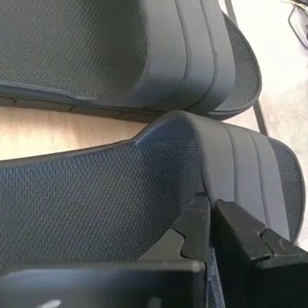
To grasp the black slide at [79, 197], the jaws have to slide left.
